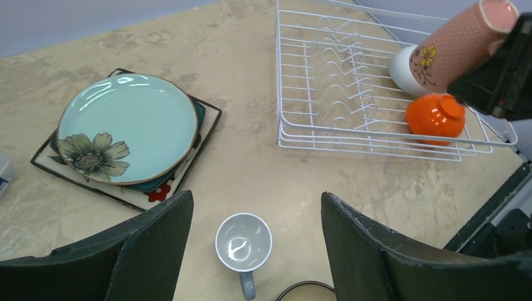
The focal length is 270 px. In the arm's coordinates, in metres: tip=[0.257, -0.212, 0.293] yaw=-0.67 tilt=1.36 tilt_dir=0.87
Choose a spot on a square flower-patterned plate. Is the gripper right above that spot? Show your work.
Square flower-patterned plate: at (139, 200)
Where the gripper would land: (233, 260)
Error right in the image ≈ -0.139 m
Error up in the image ≈ 0.079 m
Image right, in the arm's axes = (cos(yaw), sin(yaw)) = (cos(-0.67), sin(-0.67)) = (0.784, -0.621)
Image up, in the arm's axes = (-sin(yaw), cos(yaw)) = (0.621, 0.784)
Move = error right × image right + error up × image up = -0.139 × (0.784, -0.621) + 0.079 × (0.621, 0.784) = (-0.060, 0.148) m
Goal = tip + move = (0.257, -0.212) + (-0.060, 0.148) = (0.197, -0.064) m
Distance to move = √((-0.060)² + 0.148²) = 0.160 m
Lined up (within 0.02 m)? 0.160 ≥ 0.02, so no
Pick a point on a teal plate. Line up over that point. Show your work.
Teal plate: at (122, 145)
Where the gripper would land: (233, 260)
Error right in the image ≈ -0.178 m
Error up in the image ≈ 0.159 m
Image right, in the arm's axes = (cos(yaw), sin(yaw)) = (cos(-0.67), sin(-0.67)) = (0.784, -0.621)
Image up, in the arm's axes = (-sin(yaw), cos(yaw)) = (0.621, 0.784)
Move = error right × image right + error up × image up = -0.178 × (0.784, -0.621) + 0.159 × (0.621, 0.784) = (-0.041, 0.235) m
Goal = tip + move = (0.257, -0.212) + (-0.041, 0.235) = (0.216, 0.023) m
Distance to move = √((-0.041)² + 0.235²) = 0.239 m
Lined up already (within 0.02 m)? 0.239 ≥ 0.02, so no
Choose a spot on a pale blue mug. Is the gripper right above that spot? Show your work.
Pale blue mug: at (244, 241)
Where the gripper would land: (233, 260)
Error right in the image ≈ 0.015 m
Error up in the image ≈ 0.025 m
Image right, in the arm's axes = (cos(yaw), sin(yaw)) = (cos(-0.67), sin(-0.67)) = (0.784, -0.621)
Image up, in the arm's axes = (-sin(yaw), cos(yaw)) = (0.621, 0.784)
Move = error right × image right + error up × image up = 0.015 × (0.784, -0.621) + 0.025 × (0.621, 0.784) = (0.027, 0.010) m
Goal = tip + move = (0.257, -0.212) + (0.027, 0.010) = (0.284, -0.202) m
Distance to move = √(0.027² + 0.010²) = 0.029 m
Lined up (within 0.02 m)? 0.029 ≥ 0.02, so no
